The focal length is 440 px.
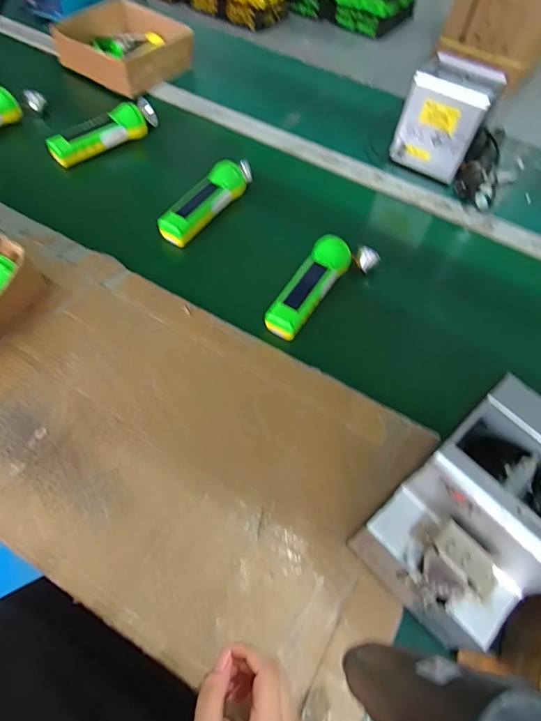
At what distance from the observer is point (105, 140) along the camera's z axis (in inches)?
29.18

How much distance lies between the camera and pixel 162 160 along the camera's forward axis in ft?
2.710

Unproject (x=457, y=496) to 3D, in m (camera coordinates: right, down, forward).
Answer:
(0.150, 0.109, 0.351)

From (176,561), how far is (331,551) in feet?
0.500

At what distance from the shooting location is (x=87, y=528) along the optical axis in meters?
0.434

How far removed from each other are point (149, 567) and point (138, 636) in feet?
0.183

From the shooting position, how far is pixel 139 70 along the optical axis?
2.758 feet

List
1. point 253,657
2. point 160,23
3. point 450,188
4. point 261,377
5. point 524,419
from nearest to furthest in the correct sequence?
point 253,657 → point 524,419 → point 261,377 → point 450,188 → point 160,23

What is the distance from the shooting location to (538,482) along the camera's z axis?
15.50 inches

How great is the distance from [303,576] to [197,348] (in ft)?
0.938

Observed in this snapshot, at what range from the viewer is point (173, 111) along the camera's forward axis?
0.881 m

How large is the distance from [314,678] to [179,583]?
5.69 inches

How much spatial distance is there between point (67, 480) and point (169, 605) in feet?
0.537

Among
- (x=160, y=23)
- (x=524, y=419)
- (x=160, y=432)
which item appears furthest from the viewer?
(x=160, y=23)

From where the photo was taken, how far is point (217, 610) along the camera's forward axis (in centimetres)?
40.5

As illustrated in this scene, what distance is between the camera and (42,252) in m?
0.610

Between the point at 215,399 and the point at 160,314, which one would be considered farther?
the point at 160,314

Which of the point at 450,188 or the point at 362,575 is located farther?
the point at 450,188

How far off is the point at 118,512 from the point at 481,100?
77.0cm

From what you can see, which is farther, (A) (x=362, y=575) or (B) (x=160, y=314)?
(B) (x=160, y=314)

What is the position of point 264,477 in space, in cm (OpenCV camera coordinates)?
(-0.6, 12.6, 47.2)

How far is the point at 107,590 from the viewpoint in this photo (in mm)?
409

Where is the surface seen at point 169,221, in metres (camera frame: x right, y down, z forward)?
(-0.148, -0.202, 0.637)
